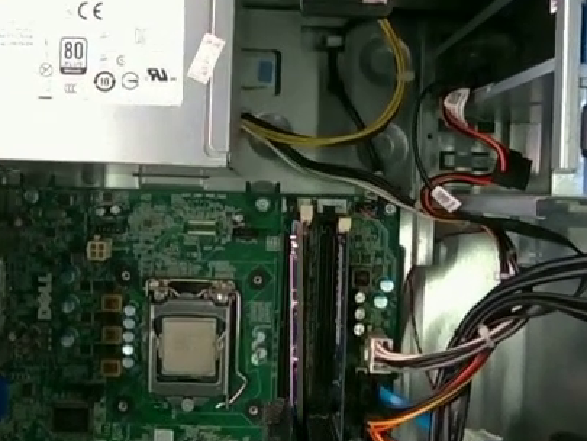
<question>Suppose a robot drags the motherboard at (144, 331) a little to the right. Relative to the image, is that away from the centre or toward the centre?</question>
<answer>toward the centre</answer>
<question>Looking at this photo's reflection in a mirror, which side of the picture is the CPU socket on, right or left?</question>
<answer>right</answer>
